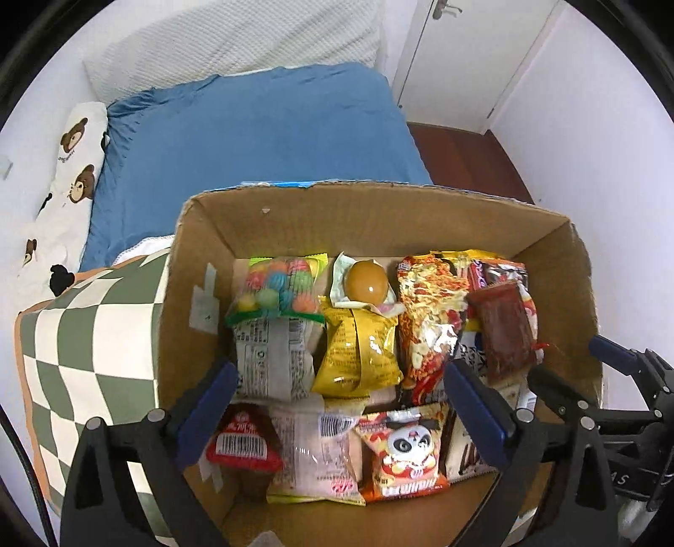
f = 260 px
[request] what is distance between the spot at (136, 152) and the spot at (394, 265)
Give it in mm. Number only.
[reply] 1044
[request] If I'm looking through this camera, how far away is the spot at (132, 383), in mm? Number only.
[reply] 172
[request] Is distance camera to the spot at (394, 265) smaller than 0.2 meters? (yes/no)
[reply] No
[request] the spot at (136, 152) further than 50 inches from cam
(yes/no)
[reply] No
